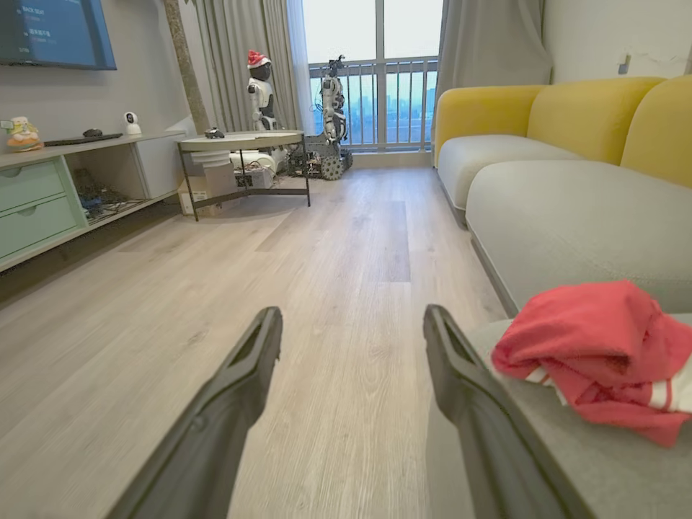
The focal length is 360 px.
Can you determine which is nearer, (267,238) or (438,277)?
(438,277)

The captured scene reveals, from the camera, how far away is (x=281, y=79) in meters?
3.398

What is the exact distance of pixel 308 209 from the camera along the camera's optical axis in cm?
234.9

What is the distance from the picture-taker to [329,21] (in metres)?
3.489

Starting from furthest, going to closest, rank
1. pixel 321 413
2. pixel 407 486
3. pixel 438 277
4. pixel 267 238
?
1. pixel 267 238
2. pixel 438 277
3. pixel 321 413
4. pixel 407 486

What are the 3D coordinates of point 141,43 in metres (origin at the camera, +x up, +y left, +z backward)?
(1.563, 1.478, -2.598)

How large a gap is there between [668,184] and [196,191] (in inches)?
88.63

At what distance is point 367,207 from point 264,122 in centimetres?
141.9

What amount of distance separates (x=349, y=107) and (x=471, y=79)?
123.3cm

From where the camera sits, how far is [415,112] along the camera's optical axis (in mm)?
3668

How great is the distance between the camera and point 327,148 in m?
3.224

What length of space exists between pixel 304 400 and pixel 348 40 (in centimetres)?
365.0

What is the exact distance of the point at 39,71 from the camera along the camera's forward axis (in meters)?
1.854

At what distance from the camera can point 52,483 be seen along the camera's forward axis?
2.244 feet

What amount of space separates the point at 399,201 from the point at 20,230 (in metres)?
1.918

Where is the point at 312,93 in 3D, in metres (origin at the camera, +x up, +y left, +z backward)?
(1.647, 0.331, -3.595)

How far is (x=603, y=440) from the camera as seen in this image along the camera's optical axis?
0.959 ft

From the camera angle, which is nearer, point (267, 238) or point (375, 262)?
point (375, 262)

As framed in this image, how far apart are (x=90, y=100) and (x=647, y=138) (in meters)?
2.824

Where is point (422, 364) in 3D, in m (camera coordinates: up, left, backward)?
(-0.271, -0.195, -0.924)

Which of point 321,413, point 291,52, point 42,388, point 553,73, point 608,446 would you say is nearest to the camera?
point 608,446

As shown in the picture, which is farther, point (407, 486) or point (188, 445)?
point (407, 486)

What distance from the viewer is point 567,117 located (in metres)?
1.901
